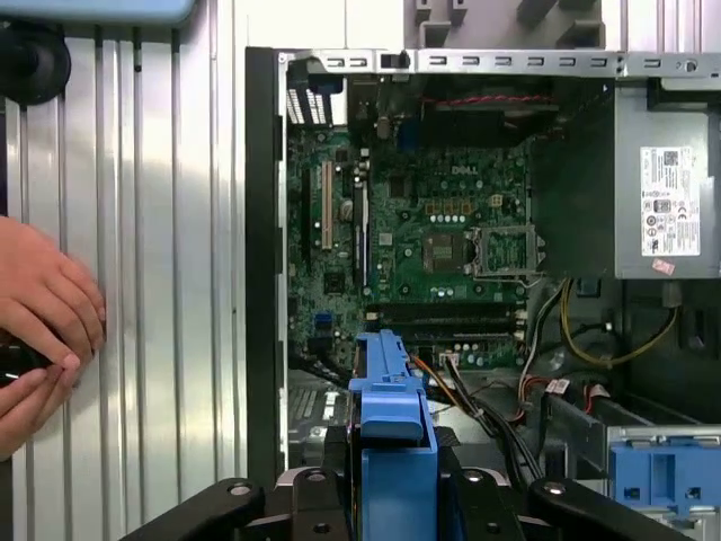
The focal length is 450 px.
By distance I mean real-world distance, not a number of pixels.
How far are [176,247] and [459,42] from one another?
36.7 cm

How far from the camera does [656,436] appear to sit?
0.31 metres

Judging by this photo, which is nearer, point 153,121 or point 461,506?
point 461,506

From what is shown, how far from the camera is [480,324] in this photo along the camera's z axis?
448 mm

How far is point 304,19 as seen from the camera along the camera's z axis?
47.0 cm

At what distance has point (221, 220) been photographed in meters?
0.47

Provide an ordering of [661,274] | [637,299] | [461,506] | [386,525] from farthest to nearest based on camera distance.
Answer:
[637,299], [661,274], [386,525], [461,506]

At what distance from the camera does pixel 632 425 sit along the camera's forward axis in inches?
12.45

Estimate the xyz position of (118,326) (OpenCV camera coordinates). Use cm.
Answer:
(-25.2, 5.4, 46.9)

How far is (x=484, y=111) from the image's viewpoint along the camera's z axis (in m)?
0.32

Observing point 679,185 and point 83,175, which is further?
point 83,175

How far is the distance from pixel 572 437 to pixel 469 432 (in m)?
0.13

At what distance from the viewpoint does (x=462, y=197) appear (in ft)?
1.49

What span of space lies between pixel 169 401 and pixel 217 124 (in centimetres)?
29.7

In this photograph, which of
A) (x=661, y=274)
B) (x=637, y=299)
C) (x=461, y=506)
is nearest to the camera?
(x=461, y=506)

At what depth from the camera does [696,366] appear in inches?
13.55

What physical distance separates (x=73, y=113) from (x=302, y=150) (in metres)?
0.25

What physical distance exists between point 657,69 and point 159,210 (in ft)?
1.48

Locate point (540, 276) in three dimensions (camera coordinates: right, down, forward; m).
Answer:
(0.186, 0.001, 0.454)

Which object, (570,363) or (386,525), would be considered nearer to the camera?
(386,525)

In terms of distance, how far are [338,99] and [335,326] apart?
0.703 ft

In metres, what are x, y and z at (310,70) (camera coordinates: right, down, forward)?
(-0.032, -0.141, 0.305)

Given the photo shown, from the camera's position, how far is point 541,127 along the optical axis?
1.161 ft
